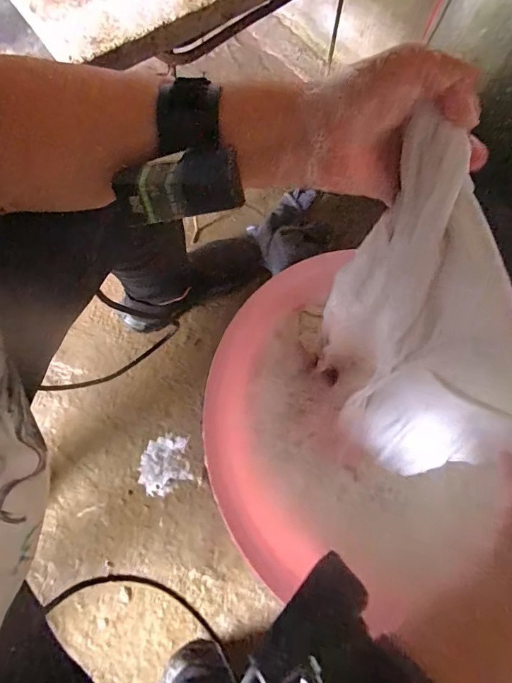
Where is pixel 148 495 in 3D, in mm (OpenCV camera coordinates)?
(-171, 218, 706)

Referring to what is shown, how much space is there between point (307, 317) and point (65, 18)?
18.51 inches

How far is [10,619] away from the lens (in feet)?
1.17

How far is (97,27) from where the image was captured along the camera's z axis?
34.0cm

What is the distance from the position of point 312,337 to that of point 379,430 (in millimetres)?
175

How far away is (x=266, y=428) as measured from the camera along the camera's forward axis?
0.62 metres

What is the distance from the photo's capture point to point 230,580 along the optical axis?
69.0cm

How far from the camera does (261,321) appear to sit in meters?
0.63

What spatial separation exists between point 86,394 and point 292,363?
13.97 inches

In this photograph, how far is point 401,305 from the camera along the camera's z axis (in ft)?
1.32

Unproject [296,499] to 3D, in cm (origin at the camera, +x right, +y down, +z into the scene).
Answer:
(4.8, 18.8, 60.7)

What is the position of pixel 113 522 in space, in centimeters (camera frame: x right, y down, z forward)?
(-22.0, 25.3, 69.5)

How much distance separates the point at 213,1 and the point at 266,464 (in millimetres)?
554

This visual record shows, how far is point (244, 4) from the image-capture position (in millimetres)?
379

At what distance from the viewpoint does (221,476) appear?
60.7 centimetres

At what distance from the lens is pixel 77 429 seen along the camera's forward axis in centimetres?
71.4
